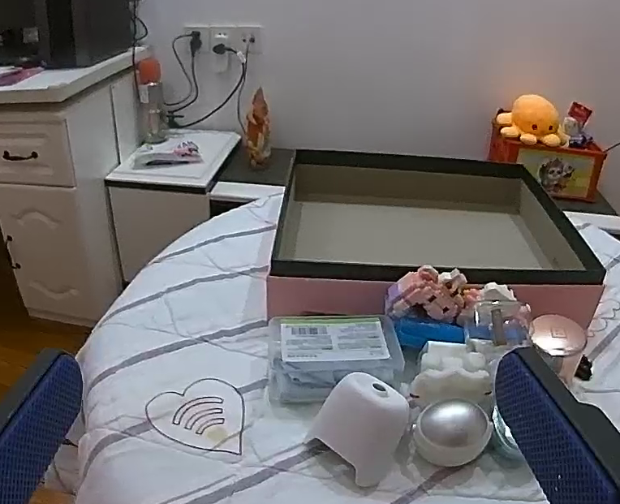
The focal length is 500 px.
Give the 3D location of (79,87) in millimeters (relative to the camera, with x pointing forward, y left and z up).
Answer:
(1080, 564, 395)

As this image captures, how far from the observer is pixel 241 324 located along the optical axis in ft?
1.292

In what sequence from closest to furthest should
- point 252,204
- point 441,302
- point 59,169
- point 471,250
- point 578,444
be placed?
point 578,444 < point 441,302 < point 471,250 < point 252,204 < point 59,169

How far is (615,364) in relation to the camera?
0.355m

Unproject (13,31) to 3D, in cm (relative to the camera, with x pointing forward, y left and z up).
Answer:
(134.6, 99.8, 72.7)

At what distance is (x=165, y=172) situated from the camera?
1318 mm

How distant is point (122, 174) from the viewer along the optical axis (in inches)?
51.40

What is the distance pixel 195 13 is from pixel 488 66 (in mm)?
927

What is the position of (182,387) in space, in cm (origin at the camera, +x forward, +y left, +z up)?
(32.9, 8.7, -9.5)

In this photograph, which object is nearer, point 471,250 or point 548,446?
point 548,446

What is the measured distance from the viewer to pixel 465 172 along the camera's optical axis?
1.871 ft

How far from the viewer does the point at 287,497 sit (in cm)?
26.4

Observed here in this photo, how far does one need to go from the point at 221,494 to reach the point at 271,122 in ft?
4.629

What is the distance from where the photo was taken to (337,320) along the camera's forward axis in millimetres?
359

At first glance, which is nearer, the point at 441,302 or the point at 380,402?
the point at 380,402

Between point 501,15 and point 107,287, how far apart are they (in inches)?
56.54

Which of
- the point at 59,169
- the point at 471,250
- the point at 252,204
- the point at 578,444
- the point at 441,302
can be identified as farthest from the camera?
the point at 59,169

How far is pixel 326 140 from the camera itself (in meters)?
1.568

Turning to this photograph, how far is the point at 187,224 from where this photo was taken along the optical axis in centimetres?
133.6

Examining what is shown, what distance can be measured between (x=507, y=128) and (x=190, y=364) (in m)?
1.229

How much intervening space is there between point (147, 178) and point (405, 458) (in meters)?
1.164

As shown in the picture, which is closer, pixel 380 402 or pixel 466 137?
pixel 380 402

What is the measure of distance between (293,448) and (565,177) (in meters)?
1.316
